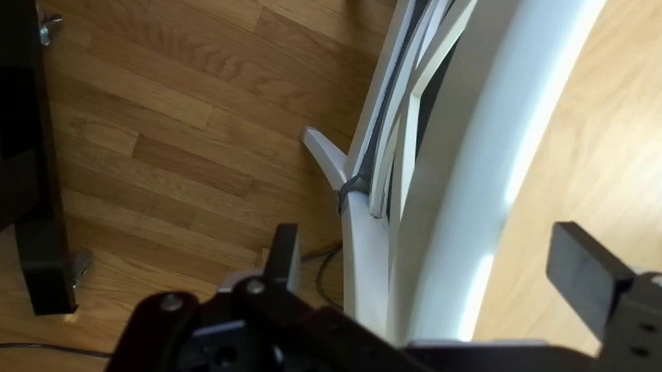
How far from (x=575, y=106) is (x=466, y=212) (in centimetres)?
23.0

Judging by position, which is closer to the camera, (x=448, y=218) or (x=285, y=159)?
(x=448, y=218)

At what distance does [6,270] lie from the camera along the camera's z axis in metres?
1.06

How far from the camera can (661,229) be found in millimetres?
373

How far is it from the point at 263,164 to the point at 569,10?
38.13 inches

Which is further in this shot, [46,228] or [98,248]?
[98,248]

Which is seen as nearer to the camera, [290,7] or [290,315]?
[290,315]

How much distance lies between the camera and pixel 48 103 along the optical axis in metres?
0.87

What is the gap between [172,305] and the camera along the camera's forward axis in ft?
0.35

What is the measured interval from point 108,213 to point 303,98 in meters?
0.51

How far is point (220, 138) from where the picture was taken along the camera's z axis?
1042 mm

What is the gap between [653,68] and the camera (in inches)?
13.01

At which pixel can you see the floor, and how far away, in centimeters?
(203, 77), 99.6 centimeters

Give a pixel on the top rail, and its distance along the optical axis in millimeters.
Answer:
(495, 127), 146 millimeters

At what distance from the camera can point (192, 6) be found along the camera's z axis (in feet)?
3.12

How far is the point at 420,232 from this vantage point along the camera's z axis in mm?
176

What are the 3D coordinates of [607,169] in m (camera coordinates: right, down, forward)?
(0.210, -0.012, 0.350)

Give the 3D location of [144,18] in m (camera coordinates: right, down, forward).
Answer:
(-0.376, -0.339, 0.942)

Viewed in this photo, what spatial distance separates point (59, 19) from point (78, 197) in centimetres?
37.0
